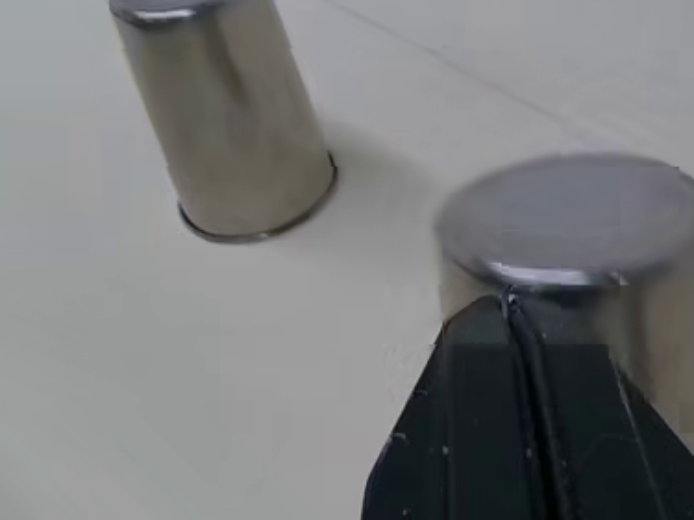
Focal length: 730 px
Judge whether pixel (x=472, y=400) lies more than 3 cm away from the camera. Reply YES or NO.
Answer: YES
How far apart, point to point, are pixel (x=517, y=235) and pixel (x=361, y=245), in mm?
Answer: 123 mm
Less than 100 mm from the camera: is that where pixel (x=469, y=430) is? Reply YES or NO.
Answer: YES
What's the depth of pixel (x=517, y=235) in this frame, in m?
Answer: 0.116 m
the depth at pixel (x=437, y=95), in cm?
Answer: 28.9 cm
